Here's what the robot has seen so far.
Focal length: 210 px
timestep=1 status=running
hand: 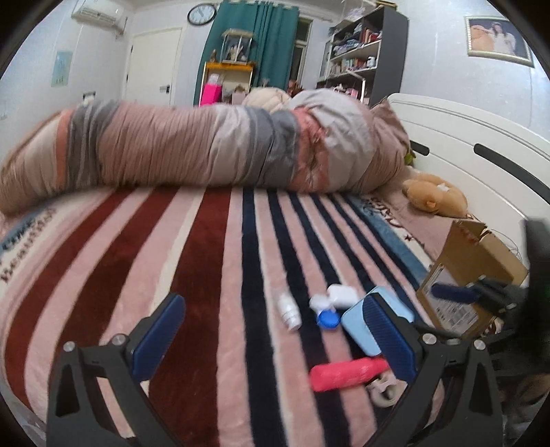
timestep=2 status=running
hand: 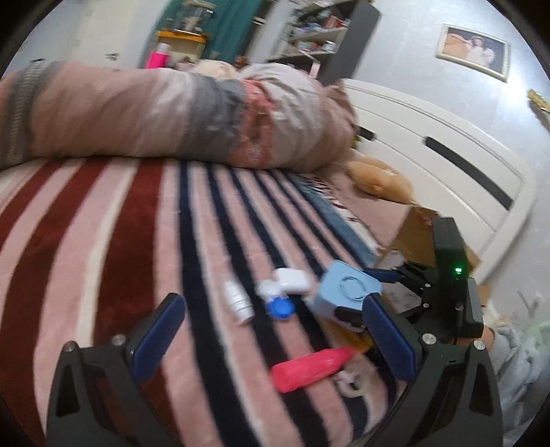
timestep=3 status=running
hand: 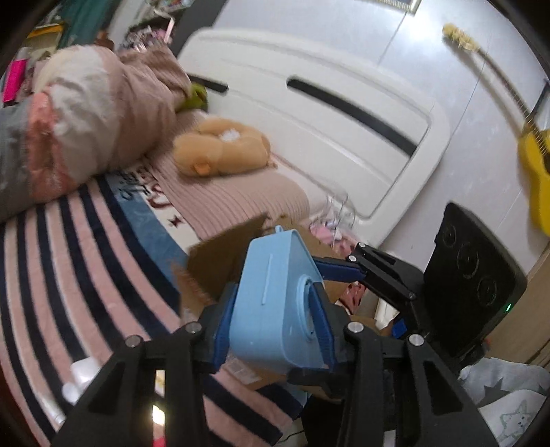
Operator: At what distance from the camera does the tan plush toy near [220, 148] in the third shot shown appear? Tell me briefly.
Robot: About 18.9 inches from the camera.
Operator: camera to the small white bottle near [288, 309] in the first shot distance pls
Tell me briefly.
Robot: 10.4 inches or so.
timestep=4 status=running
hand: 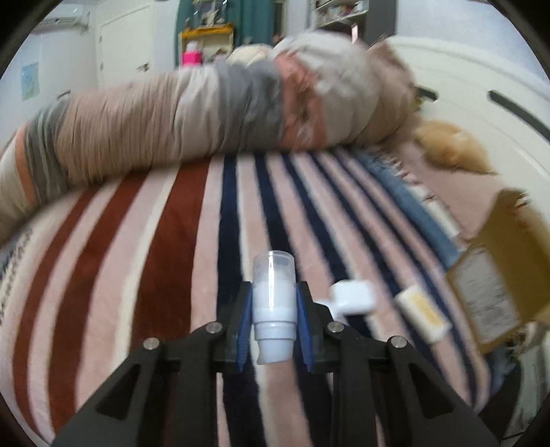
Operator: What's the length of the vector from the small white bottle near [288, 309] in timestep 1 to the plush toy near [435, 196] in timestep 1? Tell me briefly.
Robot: Estimated: 23.1 inches.
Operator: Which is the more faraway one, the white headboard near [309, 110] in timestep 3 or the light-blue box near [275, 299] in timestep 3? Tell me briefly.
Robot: Looks like the white headboard.
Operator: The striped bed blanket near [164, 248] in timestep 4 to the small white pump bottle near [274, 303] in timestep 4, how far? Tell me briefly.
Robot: The distance is about 9.0 inches.
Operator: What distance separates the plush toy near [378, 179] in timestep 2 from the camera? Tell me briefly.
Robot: The plush toy near [378, 179] in timestep 2 sits about 23.5 inches away.
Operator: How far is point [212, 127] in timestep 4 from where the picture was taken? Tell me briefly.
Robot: 15.8 inches or so.
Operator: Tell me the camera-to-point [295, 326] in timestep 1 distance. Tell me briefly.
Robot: 9.9 inches, roughly.
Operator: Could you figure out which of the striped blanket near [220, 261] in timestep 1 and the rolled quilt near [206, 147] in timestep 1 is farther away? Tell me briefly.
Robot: I'd go with the rolled quilt.
